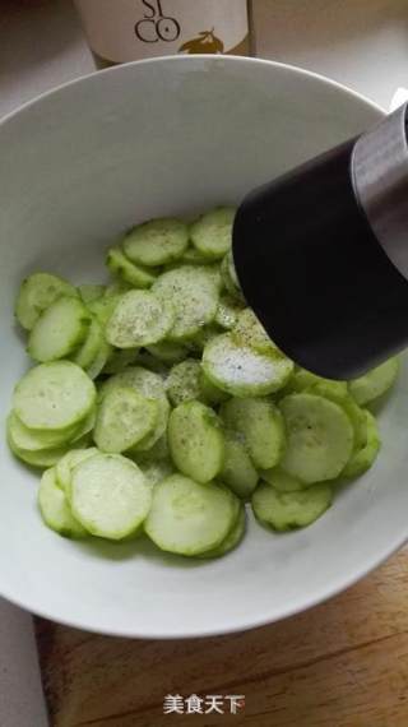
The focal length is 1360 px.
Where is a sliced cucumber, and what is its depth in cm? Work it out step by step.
Position in the image: (315, 438)
Endpoints: (307, 394), (324, 480)
Apparent size = sqrt((324 - 307)^2 + (480 - 394)^2) = 88 px
Real size ≈ 3.8 cm
Distance from the camera = focal length * real size / apparent size = 1360 * 3.8 / 88 = 58.7 cm
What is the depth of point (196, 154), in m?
0.67
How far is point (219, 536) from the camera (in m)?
0.58
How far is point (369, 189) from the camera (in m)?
0.48
